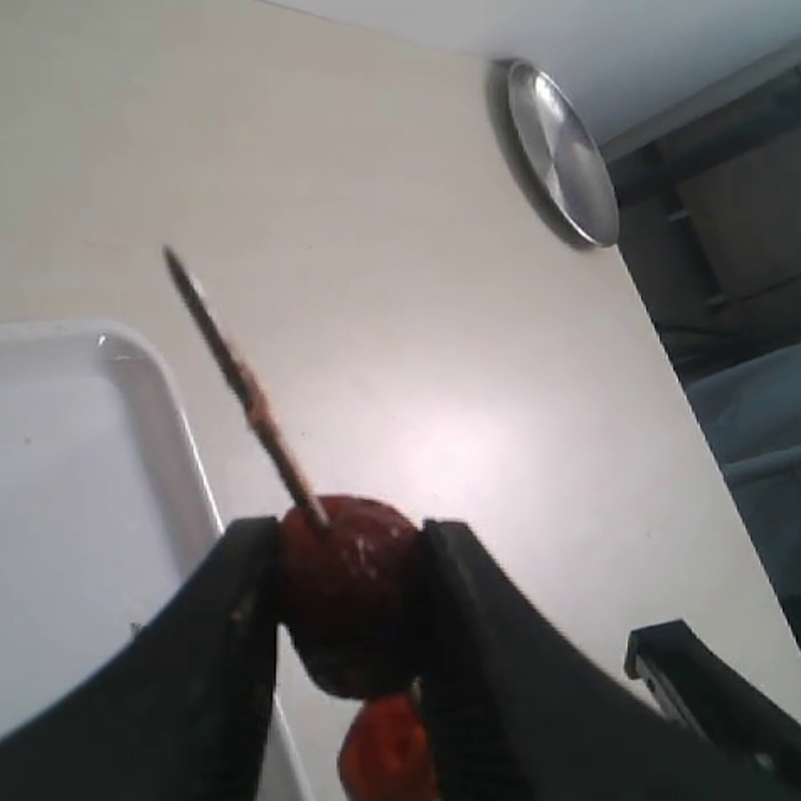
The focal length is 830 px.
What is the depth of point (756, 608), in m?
0.79
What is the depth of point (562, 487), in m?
0.58
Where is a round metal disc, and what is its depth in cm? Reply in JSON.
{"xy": [557, 143], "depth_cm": 82.6}
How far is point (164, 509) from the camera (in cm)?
31.4
